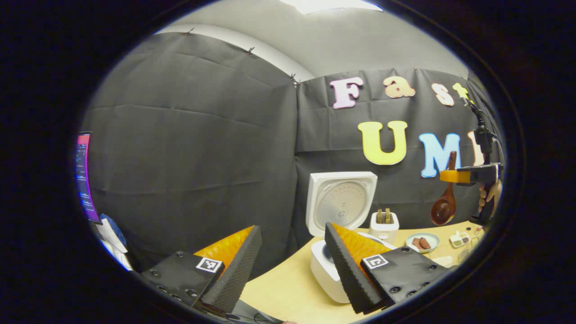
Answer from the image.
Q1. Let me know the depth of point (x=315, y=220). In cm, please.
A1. 44.6 centimeters.

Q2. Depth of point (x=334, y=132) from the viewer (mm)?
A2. 1046 millimeters.

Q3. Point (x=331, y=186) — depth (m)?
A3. 0.426 meters.

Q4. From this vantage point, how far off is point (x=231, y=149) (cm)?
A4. 76.0 centimeters.

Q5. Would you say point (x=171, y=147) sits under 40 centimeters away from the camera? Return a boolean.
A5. False

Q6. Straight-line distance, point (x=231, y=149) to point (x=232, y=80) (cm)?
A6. 52.5 centimeters.

